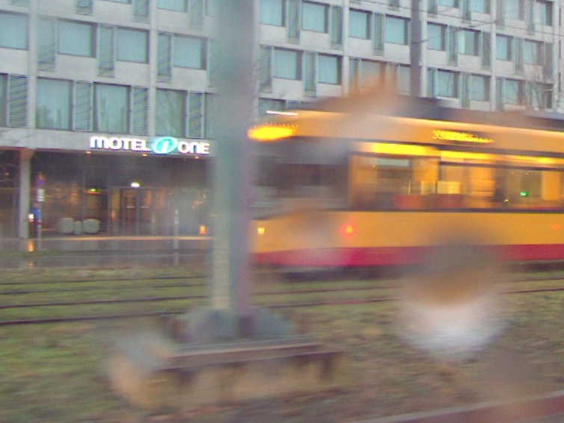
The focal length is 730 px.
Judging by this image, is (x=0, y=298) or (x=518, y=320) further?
(x=0, y=298)

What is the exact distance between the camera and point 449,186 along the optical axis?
14.4 meters

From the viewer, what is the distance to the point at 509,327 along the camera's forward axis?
826 centimetres

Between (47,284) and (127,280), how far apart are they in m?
1.42

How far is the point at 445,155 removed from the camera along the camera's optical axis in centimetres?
1433

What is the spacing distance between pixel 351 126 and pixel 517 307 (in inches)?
201

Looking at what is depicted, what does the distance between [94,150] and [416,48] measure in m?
20.5

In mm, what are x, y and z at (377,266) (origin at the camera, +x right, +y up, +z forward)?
(1975, -1088, 15022)

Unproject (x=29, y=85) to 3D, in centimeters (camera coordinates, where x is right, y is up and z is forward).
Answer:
(-1180, 571, 3537)

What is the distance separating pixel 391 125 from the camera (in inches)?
547

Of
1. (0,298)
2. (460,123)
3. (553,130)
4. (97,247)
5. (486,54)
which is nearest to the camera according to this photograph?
(0,298)

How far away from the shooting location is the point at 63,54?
36101mm

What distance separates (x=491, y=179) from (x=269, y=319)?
7.86m

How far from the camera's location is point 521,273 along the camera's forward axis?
554 inches

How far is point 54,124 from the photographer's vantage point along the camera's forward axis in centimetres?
3585

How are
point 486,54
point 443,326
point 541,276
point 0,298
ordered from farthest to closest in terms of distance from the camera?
point 486,54
point 541,276
point 0,298
point 443,326

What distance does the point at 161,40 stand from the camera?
126 ft

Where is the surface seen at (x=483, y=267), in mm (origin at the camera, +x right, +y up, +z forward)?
(4243, -1125, 15166)

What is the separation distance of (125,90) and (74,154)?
4187 mm

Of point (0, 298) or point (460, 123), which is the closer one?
point (0, 298)

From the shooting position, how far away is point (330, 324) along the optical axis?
8340 millimetres

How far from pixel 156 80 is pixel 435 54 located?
18.5 meters

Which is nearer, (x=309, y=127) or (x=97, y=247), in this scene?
(x=309, y=127)
